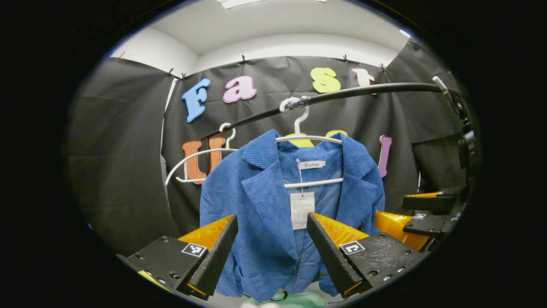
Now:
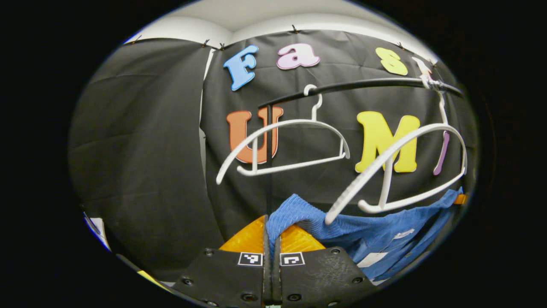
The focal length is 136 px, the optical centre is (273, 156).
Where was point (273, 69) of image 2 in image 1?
[220, 103]
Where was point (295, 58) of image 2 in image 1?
[237, 91]
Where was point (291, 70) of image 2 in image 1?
[233, 103]
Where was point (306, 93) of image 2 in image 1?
[221, 130]
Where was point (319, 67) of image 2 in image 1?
[256, 99]
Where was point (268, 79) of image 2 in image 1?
[215, 112]
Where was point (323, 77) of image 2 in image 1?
[257, 107]
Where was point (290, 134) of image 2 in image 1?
hidden
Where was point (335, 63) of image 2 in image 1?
[269, 93]
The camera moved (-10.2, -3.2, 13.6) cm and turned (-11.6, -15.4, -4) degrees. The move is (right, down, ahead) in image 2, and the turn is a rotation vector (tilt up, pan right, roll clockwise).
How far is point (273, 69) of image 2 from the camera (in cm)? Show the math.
In image 1: (220, 103)
Lens distortion: too large to triangulate
Depth ≈ 53.3 cm
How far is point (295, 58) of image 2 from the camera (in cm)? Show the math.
In image 1: (237, 91)
Lens distortion: too large to triangulate
Depth ≈ 49.3 cm
